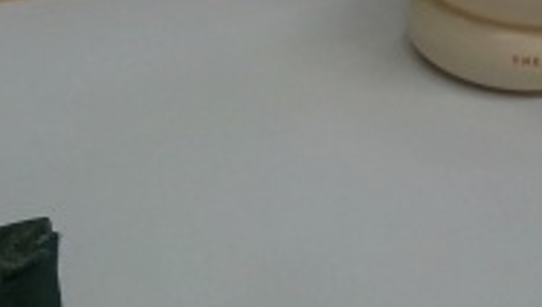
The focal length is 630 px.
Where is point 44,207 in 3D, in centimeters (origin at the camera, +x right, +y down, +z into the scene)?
(-8.2, 2.0, 23.4)

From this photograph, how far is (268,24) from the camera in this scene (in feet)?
1.167

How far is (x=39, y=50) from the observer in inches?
13.00

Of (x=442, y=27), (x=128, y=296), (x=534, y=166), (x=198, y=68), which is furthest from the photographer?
(x=198, y=68)

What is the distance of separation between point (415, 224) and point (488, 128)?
75 mm

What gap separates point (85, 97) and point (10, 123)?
3.4 centimetres

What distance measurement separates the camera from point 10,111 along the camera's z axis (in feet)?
0.938

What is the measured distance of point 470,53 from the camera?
0.288 meters

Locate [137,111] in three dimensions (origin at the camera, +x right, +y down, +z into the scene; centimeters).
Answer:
(-5.8, -1.8, 28.6)

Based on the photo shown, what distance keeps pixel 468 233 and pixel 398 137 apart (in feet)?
0.204

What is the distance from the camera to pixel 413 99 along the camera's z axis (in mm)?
293

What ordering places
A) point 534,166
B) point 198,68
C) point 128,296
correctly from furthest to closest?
point 198,68
point 534,166
point 128,296

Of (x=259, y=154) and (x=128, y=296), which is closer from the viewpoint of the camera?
(x=128, y=296)

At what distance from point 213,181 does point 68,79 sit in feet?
0.346

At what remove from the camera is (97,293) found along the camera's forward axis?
0.200 metres

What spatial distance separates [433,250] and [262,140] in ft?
0.292

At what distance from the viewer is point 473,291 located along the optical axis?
0.649 ft

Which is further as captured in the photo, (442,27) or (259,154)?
(442,27)

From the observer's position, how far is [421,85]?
0.993 ft

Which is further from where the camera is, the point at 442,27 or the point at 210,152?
the point at 442,27

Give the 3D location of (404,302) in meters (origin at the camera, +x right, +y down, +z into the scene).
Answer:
(0.043, 0.048, 0.195)

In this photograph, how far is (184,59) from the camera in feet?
1.061

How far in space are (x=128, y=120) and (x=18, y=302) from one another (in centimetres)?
20.9
